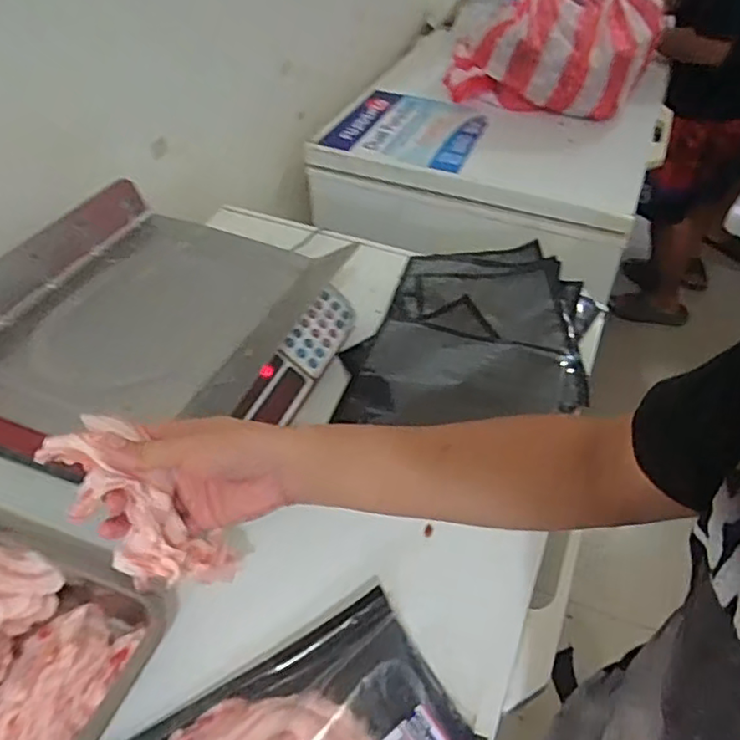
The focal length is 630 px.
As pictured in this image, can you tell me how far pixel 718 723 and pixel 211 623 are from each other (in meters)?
0.43

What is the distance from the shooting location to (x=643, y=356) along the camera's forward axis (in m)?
2.15

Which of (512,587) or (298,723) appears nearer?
(298,723)

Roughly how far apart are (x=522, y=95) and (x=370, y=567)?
3.347ft

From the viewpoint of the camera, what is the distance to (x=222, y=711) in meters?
0.52

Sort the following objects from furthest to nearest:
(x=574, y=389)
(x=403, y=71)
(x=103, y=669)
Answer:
1. (x=403, y=71)
2. (x=574, y=389)
3. (x=103, y=669)

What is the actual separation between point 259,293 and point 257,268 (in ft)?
0.14

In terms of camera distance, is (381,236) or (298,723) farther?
(381,236)

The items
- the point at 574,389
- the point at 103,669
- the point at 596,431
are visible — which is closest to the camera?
the point at 596,431

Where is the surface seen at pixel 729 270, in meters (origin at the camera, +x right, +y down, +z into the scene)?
(1.271, -0.353, 2.099)

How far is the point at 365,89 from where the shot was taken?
142.0 cm

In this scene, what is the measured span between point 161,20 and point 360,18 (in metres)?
0.38

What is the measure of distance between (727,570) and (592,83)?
112.7 centimetres

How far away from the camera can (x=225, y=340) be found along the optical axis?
27.78 inches

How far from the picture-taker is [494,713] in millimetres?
578

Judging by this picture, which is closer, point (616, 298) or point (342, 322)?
point (342, 322)

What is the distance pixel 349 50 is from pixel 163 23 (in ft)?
1.22

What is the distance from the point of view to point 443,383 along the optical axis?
0.76 metres

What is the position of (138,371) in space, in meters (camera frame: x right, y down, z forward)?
(-0.243, 0.001, 0.689)

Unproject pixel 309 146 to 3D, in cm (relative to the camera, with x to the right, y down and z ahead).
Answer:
(-11.3, -43.2, 120.8)

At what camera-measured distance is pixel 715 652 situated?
277 mm

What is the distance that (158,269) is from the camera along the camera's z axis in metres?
0.79

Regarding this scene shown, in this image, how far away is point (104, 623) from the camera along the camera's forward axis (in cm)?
57.7
